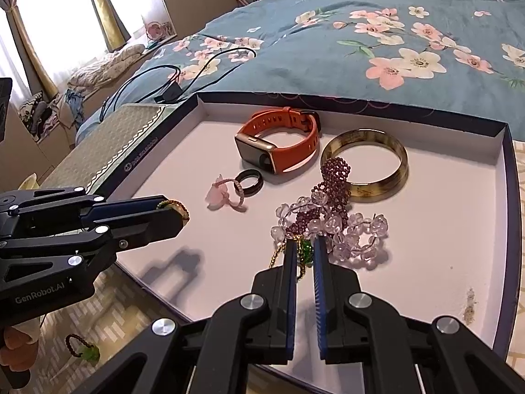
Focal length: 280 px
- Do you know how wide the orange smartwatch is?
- ~66 mm
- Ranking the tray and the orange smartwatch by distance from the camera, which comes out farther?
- the orange smartwatch
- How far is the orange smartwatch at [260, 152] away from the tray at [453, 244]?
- ~144 mm
